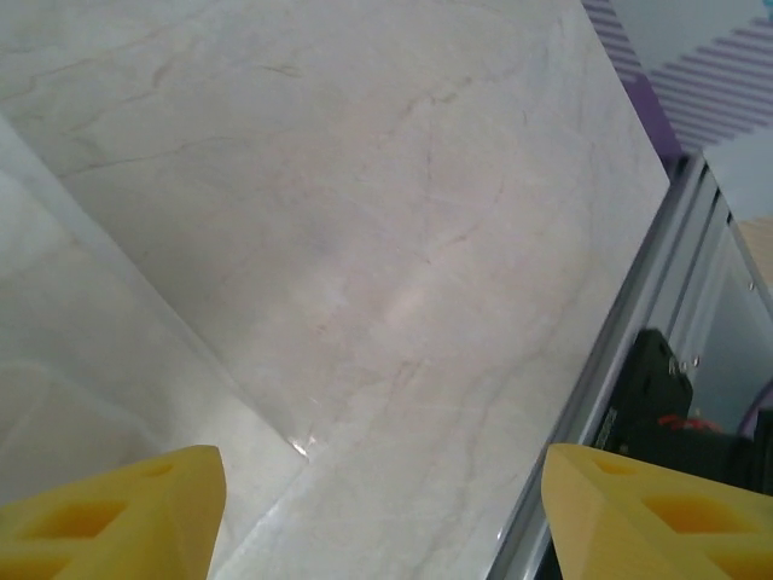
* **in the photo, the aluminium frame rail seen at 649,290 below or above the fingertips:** above
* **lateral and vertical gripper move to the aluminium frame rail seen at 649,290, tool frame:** right 7.6 in and down 3.0 in
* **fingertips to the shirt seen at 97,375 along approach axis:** 1.8 in
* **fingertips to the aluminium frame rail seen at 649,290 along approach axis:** 9.3 in
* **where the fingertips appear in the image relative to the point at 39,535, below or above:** above
